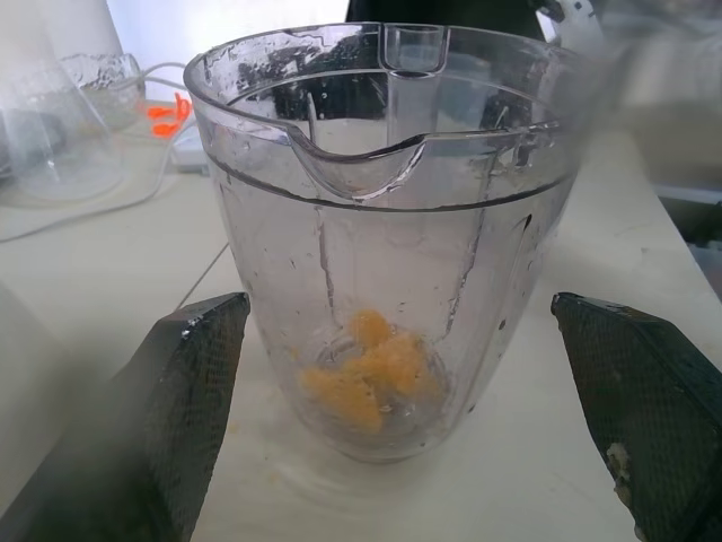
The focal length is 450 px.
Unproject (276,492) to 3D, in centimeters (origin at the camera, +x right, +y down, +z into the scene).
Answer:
(-3.7, 10.0, 20.2)

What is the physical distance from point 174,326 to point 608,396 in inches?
2.95

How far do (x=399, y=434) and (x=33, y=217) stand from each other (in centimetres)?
38.4

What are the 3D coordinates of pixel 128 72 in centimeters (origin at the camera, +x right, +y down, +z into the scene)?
(-30.3, -26.4, 58.3)

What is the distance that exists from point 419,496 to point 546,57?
0.612 feet

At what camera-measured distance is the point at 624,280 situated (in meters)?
0.327

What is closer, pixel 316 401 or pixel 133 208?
pixel 316 401

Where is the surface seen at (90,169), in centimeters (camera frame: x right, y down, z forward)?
(-27.5, -10.6, 45.6)

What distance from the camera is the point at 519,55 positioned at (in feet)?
0.530

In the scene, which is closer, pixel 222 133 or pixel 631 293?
pixel 222 133

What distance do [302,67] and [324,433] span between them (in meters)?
0.158

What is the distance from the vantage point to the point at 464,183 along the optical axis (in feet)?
0.307

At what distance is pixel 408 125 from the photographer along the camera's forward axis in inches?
7.65

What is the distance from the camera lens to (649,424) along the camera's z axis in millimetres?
67

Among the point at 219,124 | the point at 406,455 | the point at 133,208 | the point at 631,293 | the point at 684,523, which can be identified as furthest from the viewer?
the point at 133,208

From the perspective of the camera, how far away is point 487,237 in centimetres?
10.8

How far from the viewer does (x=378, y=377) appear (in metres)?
0.157

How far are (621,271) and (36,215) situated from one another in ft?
1.612

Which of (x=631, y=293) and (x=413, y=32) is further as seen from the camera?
(x=631, y=293)

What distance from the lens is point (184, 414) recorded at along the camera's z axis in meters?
0.065

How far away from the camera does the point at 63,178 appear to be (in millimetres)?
440

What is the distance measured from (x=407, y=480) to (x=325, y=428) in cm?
4.6

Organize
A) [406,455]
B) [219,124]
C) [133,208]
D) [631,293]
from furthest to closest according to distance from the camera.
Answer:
[133,208] > [631,293] > [406,455] > [219,124]
